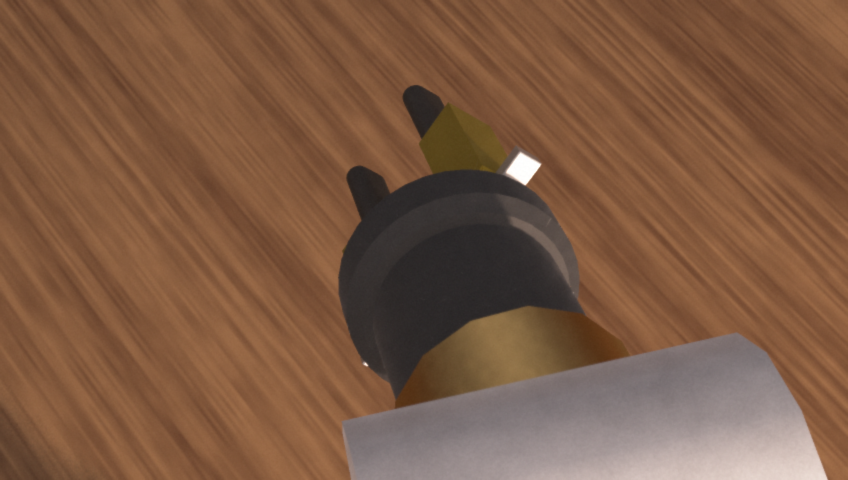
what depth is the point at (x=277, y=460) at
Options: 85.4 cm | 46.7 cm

85.4 cm

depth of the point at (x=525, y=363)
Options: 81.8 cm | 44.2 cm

44.2 cm

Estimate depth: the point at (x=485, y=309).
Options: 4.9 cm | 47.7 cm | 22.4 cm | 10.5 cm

47.7 cm

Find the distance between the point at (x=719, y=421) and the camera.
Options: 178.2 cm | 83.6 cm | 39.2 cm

39.2 cm

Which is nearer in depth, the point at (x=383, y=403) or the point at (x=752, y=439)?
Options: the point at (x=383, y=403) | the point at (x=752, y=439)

the point at (x=752, y=439)

